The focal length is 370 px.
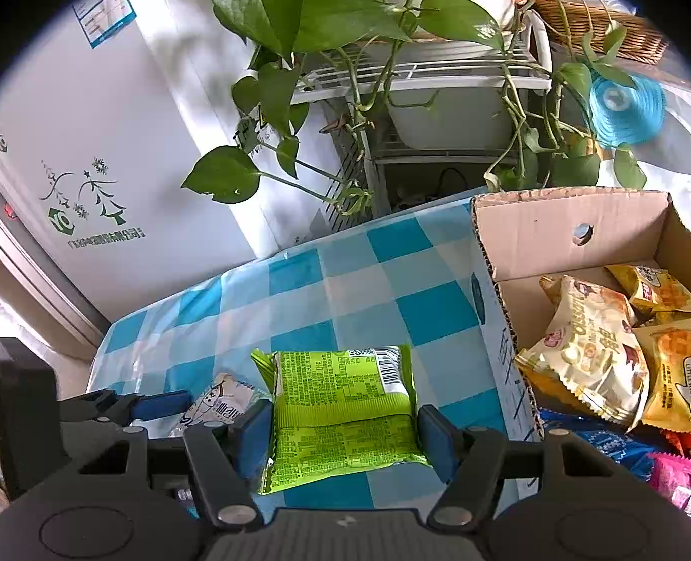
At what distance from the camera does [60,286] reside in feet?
2.063

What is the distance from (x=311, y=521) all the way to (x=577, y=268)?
293 millimetres

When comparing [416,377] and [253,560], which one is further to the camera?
[416,377]

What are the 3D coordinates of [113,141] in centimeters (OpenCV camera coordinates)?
(-23.8, -14.9, 31.4)

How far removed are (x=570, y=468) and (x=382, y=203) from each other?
597mm

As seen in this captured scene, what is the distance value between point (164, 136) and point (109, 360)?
0.825ft

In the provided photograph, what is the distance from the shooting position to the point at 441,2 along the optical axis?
0.194m

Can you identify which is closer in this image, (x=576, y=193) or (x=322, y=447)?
(x=322, y=447)

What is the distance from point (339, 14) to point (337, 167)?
0.414m

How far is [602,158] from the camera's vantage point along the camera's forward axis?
0.310m

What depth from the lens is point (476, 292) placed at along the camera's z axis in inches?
10.19

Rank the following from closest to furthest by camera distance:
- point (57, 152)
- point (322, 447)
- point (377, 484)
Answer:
point (322, 447) < point (377, 484) < point (57, 152)

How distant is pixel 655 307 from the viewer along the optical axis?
193 mm

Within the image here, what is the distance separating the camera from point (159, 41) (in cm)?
23.4

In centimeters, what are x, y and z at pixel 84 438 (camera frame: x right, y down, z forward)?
(-14.2, 8.2, 15.2)

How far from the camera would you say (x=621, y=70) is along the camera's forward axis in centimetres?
23.7

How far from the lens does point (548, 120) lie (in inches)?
10.98

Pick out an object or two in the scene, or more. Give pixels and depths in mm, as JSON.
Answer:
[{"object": "green snack packet", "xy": [342, 410], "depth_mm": 127}, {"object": "potted trailing plant", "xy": [336, 27], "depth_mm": 189}, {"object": "cardboard box", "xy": [579, 228], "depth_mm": 245}, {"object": "white rack", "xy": [432, 77], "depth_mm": 251}]
